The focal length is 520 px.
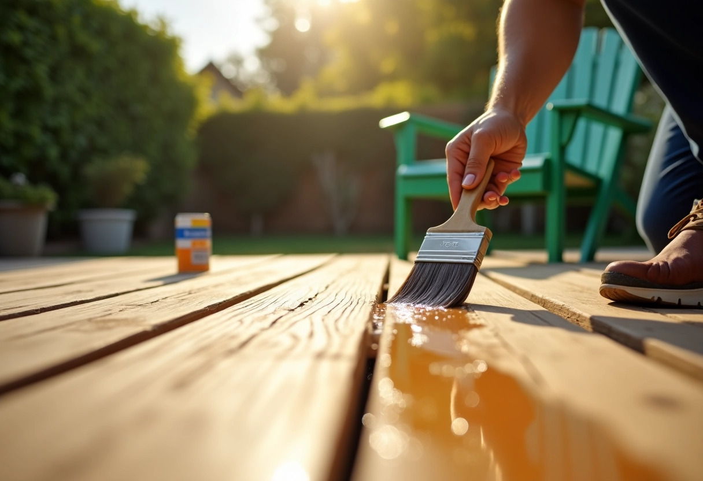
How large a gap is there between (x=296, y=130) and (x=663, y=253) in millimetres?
8502

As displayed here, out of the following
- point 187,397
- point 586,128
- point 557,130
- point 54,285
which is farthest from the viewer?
point 586,128

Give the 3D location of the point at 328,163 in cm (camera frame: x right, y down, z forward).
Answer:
(-40, -132, 905)

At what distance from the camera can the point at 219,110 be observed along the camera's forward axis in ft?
30.5

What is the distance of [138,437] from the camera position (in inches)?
13.0

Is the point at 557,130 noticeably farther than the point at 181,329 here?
Yes

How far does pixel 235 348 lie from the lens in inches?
22.6

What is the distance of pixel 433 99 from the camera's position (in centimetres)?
1017

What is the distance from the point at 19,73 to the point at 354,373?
15.8 feet

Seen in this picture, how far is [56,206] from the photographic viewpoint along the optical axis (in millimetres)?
4906

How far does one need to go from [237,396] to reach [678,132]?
1676 mm

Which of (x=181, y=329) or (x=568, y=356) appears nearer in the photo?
(x=568, y=356)

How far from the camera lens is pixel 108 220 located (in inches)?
192

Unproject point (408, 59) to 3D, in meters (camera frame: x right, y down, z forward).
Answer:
(1.63, -5.16, 14.97)

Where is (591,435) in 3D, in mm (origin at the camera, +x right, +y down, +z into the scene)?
(161, 131, 351)

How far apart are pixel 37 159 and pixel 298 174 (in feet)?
16.6

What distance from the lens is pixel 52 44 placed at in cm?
461

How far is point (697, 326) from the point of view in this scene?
0.71m

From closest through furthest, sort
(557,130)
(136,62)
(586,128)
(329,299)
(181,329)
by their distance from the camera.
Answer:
1. (181,329)
2. (329,299)
3. (557,130)
4. (586,128)
5. (136,62)

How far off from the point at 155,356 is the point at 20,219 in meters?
4.10

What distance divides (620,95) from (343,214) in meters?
6.29

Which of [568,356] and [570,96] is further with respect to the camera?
[570,96]

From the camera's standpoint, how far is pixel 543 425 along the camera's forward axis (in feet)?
1.21
